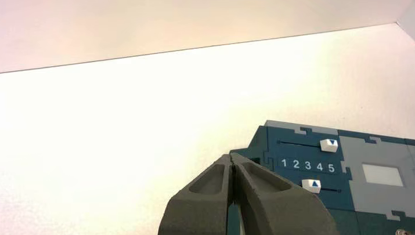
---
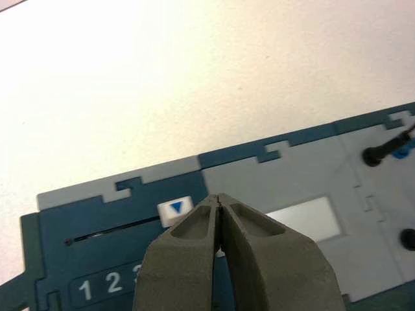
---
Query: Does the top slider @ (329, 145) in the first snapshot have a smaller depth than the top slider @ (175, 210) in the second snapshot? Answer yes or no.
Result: no
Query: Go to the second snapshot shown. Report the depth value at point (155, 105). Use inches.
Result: approx. 11.2 inches
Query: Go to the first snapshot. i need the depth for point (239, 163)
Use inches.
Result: approx. 4.7 inches
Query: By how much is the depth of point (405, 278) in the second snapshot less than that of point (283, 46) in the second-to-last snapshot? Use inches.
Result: 14.9 inches
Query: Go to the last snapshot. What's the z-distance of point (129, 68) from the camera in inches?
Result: approx. 11.6 inches
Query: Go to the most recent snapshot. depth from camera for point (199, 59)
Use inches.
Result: approx. 12.1 inches
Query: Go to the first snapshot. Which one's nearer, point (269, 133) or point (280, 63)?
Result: point (269, 133)
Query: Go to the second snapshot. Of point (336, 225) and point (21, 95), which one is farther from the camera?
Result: point (21, 95)
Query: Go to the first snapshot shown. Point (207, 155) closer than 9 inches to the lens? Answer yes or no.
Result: no
